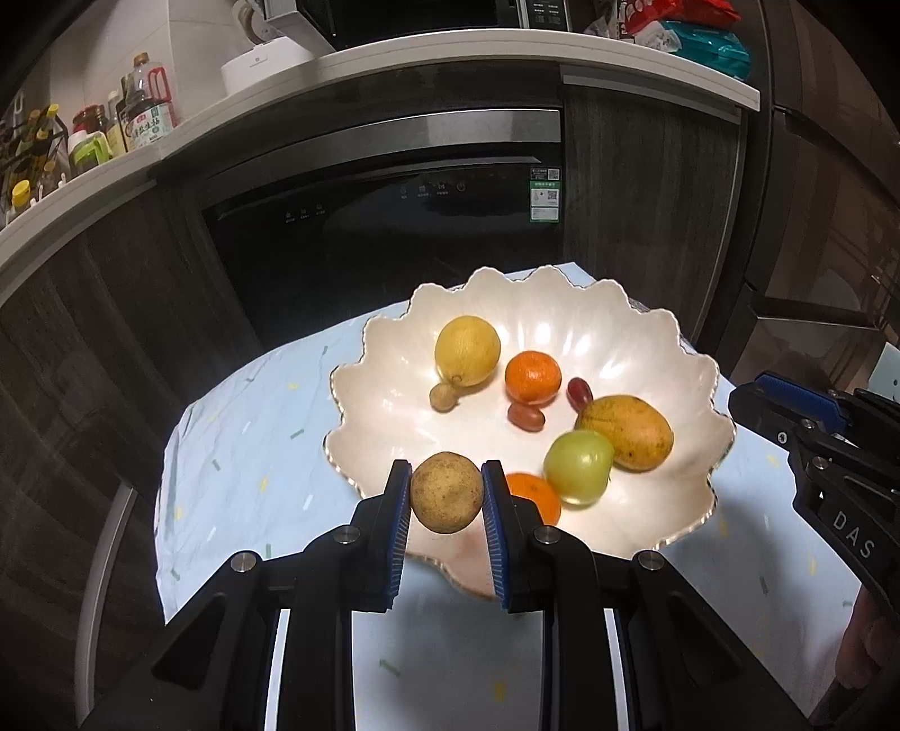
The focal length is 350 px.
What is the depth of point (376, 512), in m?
0.087
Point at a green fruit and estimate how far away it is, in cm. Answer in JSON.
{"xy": [577, 466], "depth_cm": 19.0}
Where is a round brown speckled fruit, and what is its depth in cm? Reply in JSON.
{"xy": [446, 493], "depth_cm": 10.3}
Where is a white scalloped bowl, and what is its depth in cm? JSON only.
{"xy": [635, 320], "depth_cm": 26.6}
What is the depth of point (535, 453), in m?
0.245
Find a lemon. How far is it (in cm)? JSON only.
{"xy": [466, 351], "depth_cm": 26.5}
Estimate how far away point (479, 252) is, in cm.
50.1
